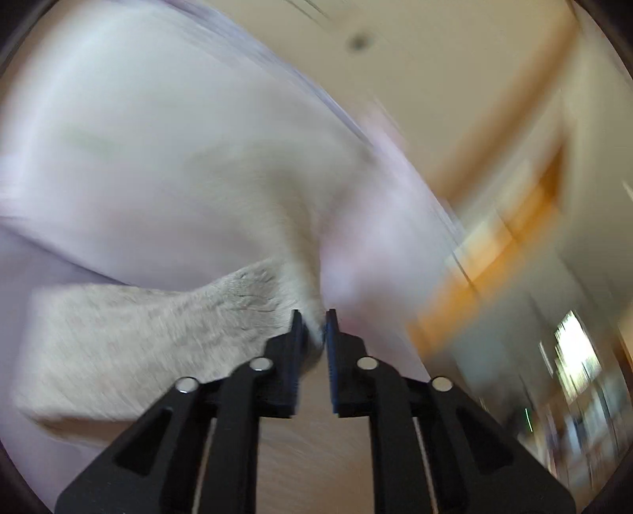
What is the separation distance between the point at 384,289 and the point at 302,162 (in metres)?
0.30

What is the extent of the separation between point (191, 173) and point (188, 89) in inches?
3.40

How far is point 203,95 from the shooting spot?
17.5 centimetres

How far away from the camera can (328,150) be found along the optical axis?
28.3 cm

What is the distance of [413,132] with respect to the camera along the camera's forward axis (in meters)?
0.42

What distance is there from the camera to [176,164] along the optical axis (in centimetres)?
18.8

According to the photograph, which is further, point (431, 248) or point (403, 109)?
point (431, 248)

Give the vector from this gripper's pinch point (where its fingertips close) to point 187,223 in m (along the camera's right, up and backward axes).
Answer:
(-0.131, 0.070, -0.092)

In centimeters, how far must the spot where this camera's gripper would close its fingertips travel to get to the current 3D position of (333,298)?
29.6

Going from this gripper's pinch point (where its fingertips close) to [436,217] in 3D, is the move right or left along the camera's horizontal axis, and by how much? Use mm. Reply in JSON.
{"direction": "right", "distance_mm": 246}

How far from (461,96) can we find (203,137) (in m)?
0.51

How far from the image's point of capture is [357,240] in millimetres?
397

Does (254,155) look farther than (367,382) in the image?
Yes

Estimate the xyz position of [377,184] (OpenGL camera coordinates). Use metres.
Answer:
(0.104, 0.126, -0.390)

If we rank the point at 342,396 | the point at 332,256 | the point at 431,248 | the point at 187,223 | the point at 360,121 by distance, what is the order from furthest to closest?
the point at 431,248, the point at 332,256, the point at 360,121, the point at 187,223, the point at 342,396

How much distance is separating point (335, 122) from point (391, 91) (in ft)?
0.69

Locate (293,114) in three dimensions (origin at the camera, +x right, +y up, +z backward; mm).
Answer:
(-25, 158, -234)

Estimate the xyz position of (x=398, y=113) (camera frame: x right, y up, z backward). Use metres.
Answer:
(0.160, 0.282, -0.394)

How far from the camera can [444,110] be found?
394mm

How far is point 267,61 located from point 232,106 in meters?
0.07

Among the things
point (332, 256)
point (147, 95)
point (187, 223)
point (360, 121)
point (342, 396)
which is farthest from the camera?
point (332, 256)

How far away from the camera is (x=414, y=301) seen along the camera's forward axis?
1.765 ft

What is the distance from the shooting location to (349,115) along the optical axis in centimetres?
29.9

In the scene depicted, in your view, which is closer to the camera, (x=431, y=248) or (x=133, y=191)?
(x=133, y=191)

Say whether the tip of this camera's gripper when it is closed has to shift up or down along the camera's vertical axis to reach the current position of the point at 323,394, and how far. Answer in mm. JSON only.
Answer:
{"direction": "down", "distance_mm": 137}

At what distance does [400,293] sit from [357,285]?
126mm

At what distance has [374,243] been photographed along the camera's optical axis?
16.15 inches
